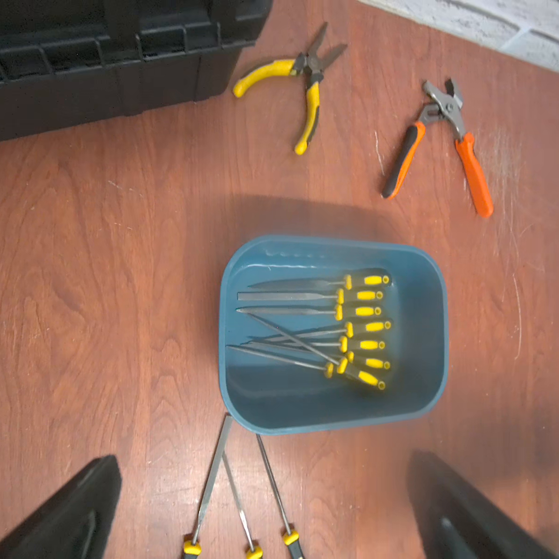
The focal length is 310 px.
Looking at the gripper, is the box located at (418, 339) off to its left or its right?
Right
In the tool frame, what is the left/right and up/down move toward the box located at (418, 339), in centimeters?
Right: 17.6 centimeters and down: 12.5 centimeters
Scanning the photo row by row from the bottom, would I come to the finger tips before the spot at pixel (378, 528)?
No
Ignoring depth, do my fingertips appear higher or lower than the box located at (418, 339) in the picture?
Lower
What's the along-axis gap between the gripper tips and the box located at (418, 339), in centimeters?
23.5 centimeters
